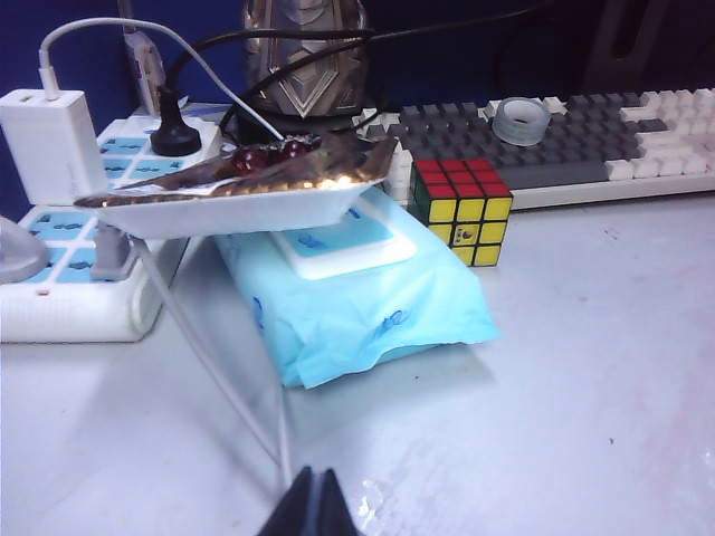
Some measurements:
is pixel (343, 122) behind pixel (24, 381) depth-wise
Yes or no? yes
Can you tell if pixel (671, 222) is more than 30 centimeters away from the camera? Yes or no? yes
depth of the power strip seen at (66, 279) 28.1 centimeters
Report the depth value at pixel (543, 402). 26.1 centimeters
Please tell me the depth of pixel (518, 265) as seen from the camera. 35.5 centimeters
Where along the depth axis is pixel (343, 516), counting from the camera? 8.1 centimeters
